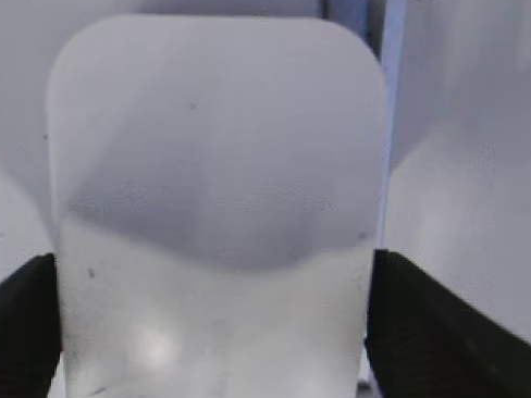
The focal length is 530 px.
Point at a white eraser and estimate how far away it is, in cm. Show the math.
Position in the image: (214, 151)
Opposite edges: (59, 235), (374, 235)
Span in pixels = 374 - 59 = 315 px
Real span ≈ 6.3 cm
Distance from the camera = focal length · real span / span in pixels = 530 · 6.3 / 315 = 10.6 cm
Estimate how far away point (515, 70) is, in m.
0.139
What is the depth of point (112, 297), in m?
0.108
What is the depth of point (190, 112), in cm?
10.2
